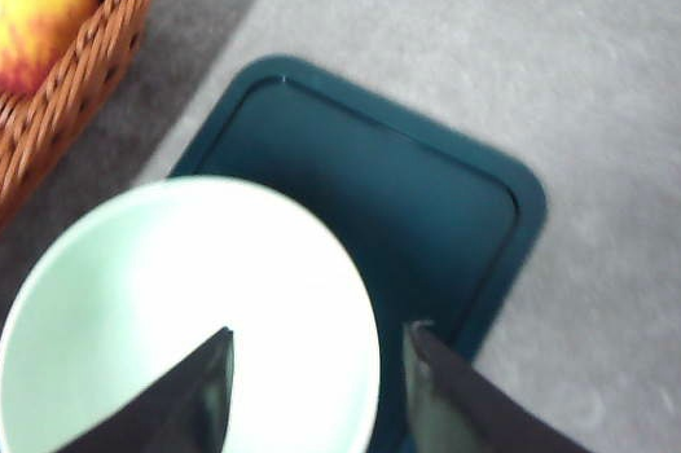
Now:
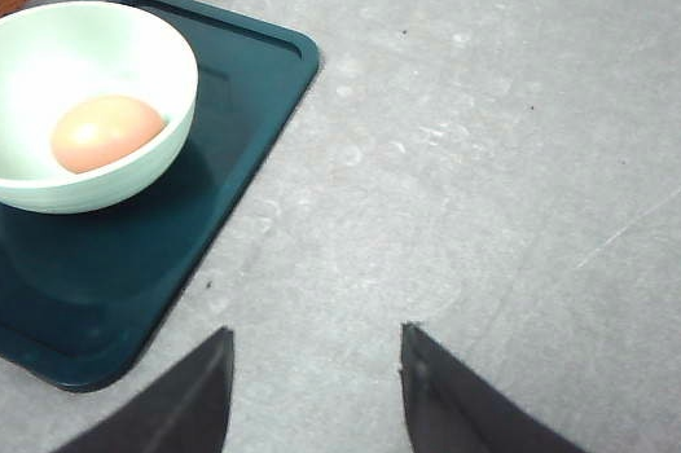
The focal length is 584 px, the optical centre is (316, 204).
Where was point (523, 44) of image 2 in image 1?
out of view
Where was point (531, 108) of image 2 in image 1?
out of view
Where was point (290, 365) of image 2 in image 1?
out of view
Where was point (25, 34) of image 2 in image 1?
[123, 234]
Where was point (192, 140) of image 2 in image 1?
hidden
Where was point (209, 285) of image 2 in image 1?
out of view
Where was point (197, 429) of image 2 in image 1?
on the gripper
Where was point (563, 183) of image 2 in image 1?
out of view
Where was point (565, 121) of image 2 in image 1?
out of view
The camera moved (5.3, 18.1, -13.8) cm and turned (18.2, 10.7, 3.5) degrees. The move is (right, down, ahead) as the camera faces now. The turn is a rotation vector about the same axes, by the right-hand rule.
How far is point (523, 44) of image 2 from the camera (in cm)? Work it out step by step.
Same point in image 1: out of view, so can't triangulate
Estimated depth: about 42.3 cm
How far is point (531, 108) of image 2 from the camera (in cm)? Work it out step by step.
Same point in image 1: out of view, so can't triangulate
Estimated depth: about 38.6 cm
